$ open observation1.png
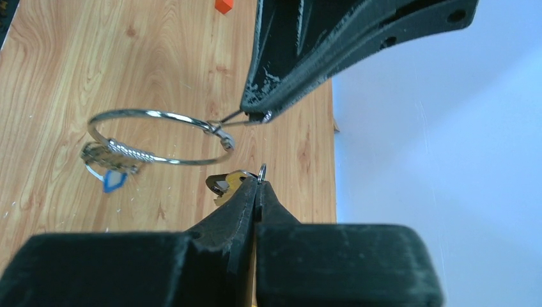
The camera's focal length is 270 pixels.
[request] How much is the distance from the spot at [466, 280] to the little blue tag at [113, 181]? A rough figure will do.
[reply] approx. 26 in
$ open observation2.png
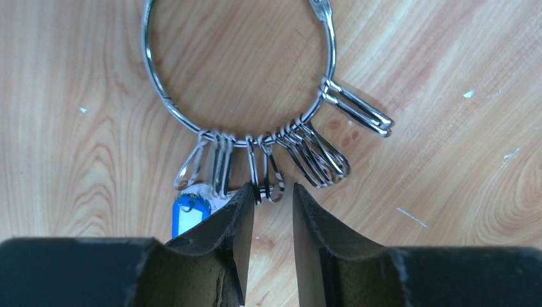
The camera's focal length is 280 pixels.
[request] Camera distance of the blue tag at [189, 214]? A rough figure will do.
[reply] approx. 6 in
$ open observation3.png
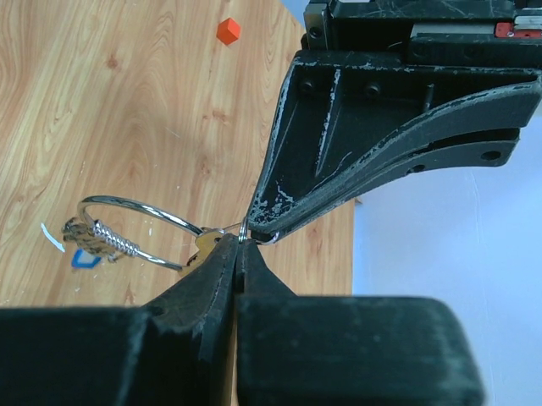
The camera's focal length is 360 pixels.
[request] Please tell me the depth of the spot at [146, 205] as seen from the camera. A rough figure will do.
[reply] approx. 16 in
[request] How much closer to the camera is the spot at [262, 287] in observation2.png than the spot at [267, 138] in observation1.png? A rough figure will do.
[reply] 15 in
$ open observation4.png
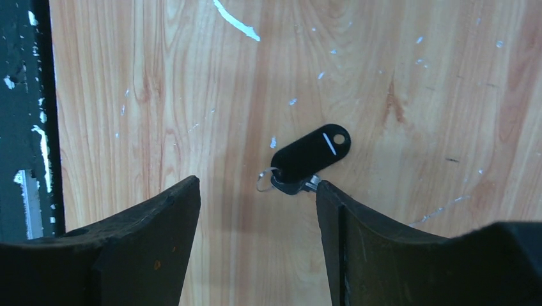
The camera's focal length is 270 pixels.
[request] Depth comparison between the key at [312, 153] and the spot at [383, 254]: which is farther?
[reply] the key at [312, 153]
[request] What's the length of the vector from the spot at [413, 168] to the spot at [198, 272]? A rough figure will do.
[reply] approx. 6 in
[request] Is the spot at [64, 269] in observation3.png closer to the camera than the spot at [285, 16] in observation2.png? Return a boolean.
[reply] false
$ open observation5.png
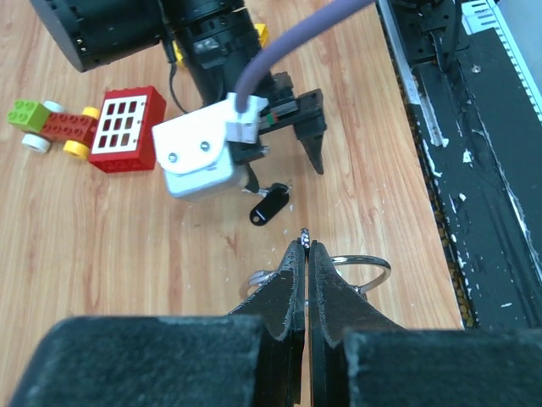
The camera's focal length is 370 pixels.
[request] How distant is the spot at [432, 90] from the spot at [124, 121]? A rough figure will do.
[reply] approx. 14 in
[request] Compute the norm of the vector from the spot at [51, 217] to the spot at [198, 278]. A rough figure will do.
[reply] approx. 8 in
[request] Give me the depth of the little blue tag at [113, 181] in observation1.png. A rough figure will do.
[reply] approx. 14 in
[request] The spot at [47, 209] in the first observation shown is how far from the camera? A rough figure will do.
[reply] approx. 11 in
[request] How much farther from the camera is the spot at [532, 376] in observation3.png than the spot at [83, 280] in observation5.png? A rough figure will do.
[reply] 6 in
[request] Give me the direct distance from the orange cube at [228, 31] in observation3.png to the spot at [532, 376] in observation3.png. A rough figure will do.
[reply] approx. 28 in
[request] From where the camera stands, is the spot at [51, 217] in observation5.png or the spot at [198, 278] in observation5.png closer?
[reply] the spot at [198, 278] in observation5.png
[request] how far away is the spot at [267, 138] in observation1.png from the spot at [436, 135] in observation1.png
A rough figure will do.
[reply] approx. 16 in
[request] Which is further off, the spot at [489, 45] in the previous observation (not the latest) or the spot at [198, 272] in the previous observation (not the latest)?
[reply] the spot at [198, 272] in the previous observation (not the latest)
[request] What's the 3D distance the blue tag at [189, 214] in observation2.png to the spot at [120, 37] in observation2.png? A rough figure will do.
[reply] approx. 4 in
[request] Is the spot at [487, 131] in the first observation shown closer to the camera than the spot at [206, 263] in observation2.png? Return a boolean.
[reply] false
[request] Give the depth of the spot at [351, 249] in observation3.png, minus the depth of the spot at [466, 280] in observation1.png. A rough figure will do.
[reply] 10 in
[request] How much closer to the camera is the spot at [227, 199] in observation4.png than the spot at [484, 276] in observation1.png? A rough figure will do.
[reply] 14 in
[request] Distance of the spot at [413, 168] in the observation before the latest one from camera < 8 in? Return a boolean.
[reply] true
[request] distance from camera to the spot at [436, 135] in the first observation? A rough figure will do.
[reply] approx. 26 in
